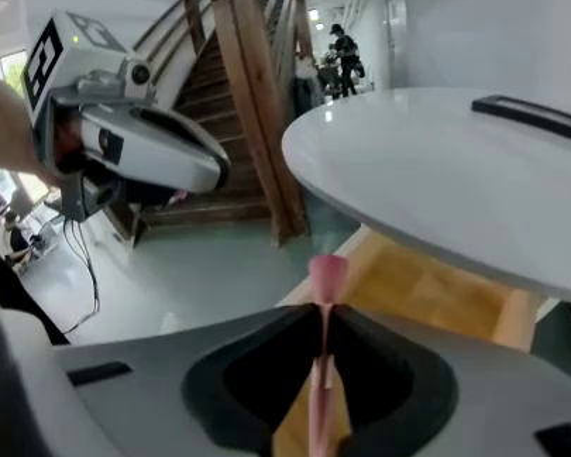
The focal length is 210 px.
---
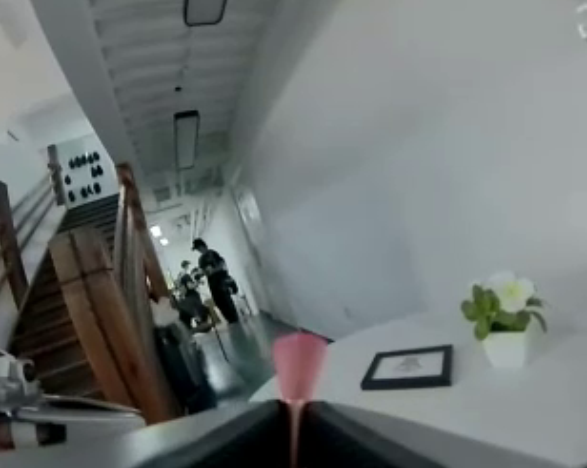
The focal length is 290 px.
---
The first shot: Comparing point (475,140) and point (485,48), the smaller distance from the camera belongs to point (475,140).
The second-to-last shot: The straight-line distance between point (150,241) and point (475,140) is 1.72 m.
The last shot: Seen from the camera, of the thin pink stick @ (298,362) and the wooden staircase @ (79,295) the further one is the wooden staircase.
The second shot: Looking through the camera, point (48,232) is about 3.12 m away.
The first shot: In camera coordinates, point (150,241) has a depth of 1.42 m.
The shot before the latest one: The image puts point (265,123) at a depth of 0.80 m.
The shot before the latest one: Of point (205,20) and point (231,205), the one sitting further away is point (205,20).
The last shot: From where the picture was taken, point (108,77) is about 1.54 m away.
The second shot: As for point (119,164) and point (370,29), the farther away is point (119,164).
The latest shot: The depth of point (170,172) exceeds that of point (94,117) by 1.95 m.
